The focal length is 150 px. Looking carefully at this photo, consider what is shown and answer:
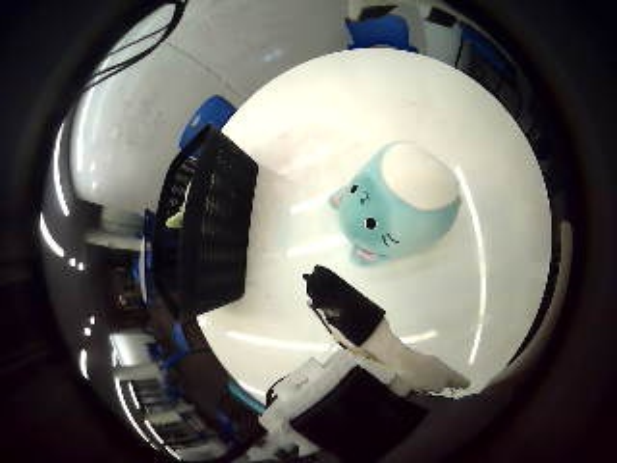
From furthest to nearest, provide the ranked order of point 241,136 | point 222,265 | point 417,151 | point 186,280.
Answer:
point 241,136, point 222,265, point 186,280, point 417,151

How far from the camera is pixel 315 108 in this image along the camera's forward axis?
26.0 cm

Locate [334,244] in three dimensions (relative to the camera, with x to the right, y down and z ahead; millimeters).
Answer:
(39, 23, 204)

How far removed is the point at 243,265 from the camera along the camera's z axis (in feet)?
0.88

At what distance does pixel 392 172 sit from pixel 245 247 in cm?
27.0

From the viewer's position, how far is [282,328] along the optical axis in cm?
21.8

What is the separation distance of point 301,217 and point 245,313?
229 mm

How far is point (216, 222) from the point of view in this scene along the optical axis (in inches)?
8.32

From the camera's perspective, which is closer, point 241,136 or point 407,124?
point 407,124

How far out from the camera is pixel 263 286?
0.813 feet

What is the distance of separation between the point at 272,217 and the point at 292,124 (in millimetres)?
216

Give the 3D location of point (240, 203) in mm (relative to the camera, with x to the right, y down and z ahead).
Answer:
(-127, -46, 259)

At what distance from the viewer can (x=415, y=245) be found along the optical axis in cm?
10.7

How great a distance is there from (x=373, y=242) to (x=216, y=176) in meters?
0.24

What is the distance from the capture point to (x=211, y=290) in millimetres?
195

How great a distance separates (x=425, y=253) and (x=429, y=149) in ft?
0.51

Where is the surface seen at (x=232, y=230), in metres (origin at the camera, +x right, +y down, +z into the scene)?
(-0.134, 0.005, 0.243)

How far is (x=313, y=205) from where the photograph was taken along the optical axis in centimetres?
22.8

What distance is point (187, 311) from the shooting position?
15.0 centimetres

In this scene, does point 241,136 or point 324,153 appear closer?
point 324,153

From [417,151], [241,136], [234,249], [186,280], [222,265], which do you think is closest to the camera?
[417,151]

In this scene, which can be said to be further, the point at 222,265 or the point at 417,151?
the point at 222,265

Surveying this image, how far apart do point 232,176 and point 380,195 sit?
244 mm
